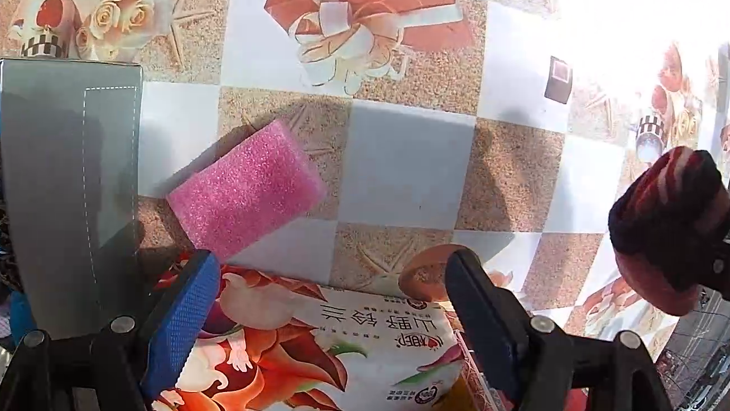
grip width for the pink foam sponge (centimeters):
4.2
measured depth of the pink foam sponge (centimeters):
15.3
